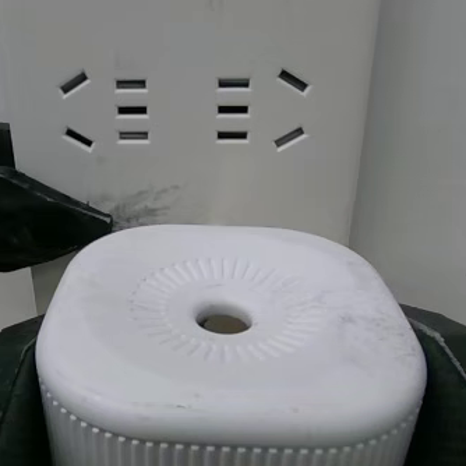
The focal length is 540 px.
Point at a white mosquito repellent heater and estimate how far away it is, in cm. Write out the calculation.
Pixel: (226, 353)
Edges: (45, 413), (417, 413)
Span in the image = 417 − 45 = 372 px
True span ≈ 4.9 cm
Distance from the camera = focal length × true span ÷ span in the image = 540 × 4.9 ÷ 372 = 7.1 cm
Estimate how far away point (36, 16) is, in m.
0.113
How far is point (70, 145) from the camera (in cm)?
12.7
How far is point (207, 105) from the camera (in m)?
0.118
